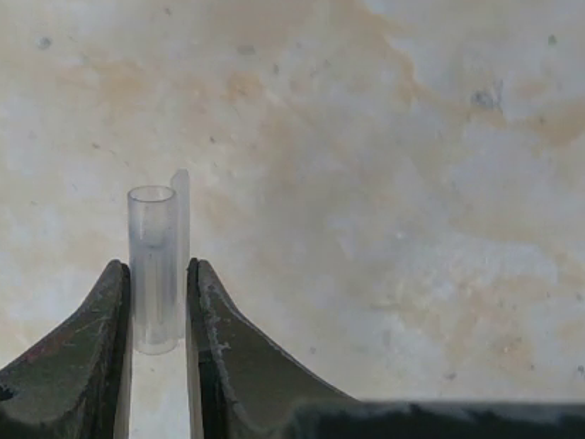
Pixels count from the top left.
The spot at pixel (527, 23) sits 223mm from the camera.
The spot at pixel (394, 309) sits 241mm from the camera.
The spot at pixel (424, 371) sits 244mm from the camera.
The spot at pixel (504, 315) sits 239mm from the camera.
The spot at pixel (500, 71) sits 226mm from the camera.
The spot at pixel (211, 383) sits 79mm from the camera.
